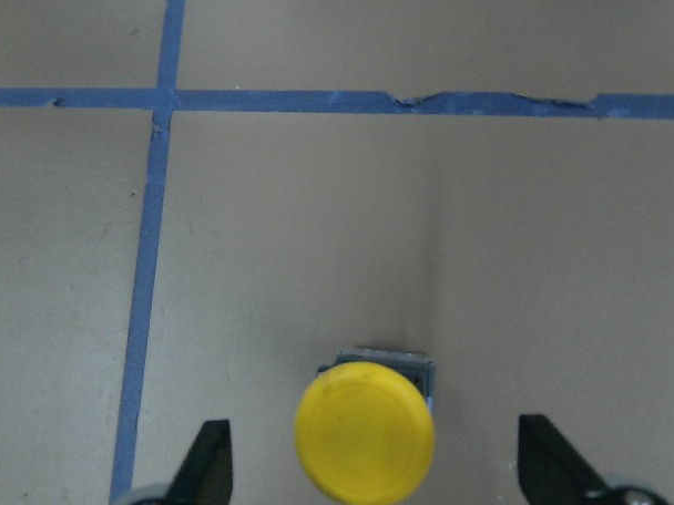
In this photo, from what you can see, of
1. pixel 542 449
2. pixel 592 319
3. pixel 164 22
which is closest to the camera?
pixel 542 449

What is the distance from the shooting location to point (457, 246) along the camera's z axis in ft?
0.690

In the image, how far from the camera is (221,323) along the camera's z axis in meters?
0.228

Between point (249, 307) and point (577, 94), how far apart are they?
161 millimetres

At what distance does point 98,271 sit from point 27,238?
0.142ft

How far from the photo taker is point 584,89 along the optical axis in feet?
0.671

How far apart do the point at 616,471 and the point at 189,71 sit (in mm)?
245

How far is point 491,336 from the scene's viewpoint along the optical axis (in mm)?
206

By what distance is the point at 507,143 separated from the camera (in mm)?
209

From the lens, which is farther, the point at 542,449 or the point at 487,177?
the point at 487,177

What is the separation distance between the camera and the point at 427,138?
8.49 inches

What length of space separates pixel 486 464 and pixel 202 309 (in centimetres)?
13.5

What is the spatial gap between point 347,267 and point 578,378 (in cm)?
9.9

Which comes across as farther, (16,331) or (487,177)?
(16,331)

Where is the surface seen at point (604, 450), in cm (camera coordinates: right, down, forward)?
(10.1, 7.5, 19.5)

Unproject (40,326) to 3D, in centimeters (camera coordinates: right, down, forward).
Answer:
(-14.2, 3.5, 24.6)

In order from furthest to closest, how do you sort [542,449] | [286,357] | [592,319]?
[286,357], [592,319], [542,449]

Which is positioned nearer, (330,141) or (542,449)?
(542,449)

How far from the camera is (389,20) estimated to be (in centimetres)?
22.2

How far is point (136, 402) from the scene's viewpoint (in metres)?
0.234

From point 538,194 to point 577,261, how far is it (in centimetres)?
3.0

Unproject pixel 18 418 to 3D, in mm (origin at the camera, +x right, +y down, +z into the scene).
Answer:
(-152, 79, 245)

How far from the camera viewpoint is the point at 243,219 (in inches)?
9.03
